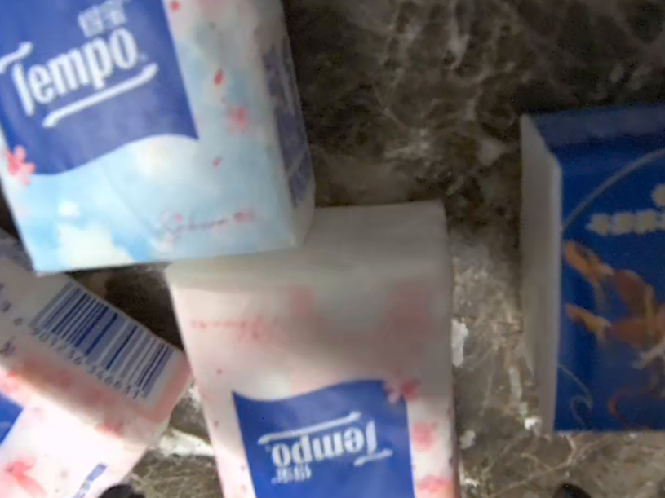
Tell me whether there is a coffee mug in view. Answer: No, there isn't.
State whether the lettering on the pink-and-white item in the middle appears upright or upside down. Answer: Upside down.
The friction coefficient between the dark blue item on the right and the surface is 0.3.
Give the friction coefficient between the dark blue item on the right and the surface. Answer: The friction coefficient is 0.3.
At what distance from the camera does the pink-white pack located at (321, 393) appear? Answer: 107 millimeters.
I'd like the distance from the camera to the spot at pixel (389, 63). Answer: 103 millimeters.
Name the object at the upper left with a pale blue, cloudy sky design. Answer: A Tempo tissue pack.
